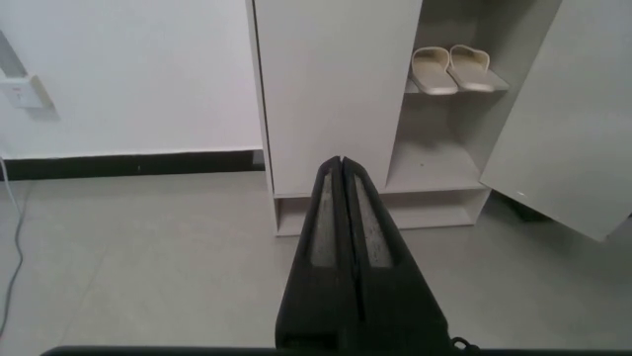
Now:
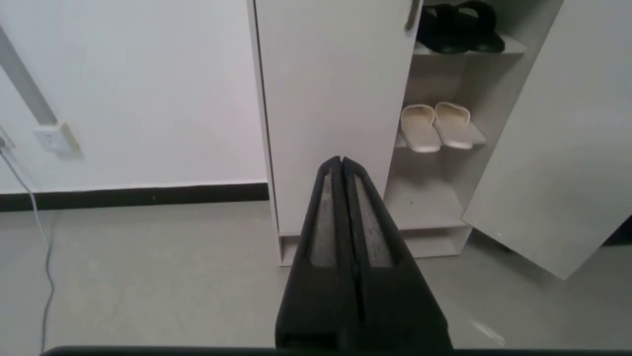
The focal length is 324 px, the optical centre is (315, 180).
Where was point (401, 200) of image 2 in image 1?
[410, 162]
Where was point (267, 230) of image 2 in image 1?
[263, 201]
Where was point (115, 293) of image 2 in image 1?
[91, 265]
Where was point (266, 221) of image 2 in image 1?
[262, 191]
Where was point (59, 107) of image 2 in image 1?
[27, 56]
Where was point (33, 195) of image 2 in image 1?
[3, 162]
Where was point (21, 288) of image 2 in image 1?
out of view
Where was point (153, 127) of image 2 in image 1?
[135, 81]
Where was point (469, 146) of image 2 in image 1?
[491, 89]
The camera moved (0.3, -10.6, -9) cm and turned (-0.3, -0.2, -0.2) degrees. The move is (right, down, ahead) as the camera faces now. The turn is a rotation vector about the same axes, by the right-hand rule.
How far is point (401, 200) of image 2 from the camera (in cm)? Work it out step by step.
In image 1: (410, 162)
Lens distortion: small
Without the rotation = (410, 162) rotated by (0.3, 0.2, 0.2) degrees = (411, 161)
Parallax in y = 161 - 200 = -39 px
Pixels from centre = 161 - 180 = -19 px
Depth = (focal length × move down - pixels from centre × move ahead) / parallax = (324 × (-10.6) - (-19) × (-9)) / (-39) = (-3434.4 - 171) / (-39) = -3605.4 / (-39) = 92.4 cm
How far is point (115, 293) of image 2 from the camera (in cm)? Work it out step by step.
In image 1: (91, 265)
Lens distortion: small
Without the rotation = (91, 265) rotated by (0.3, 0.2, 0.2) degrees = (93, 262)
Parallax in y = 262 - 293 = -31 px
Pixels from centre = 262 - 180 = 82 px
Depth = (focal length × move down - pixels from centre × move ahead) / parallax = (324 × (-10.6) - 82 × (-9)) / (-31) = (-3434.4 - (-738)) / (-31) = -2696.4 / (-31) = 87.0 cm
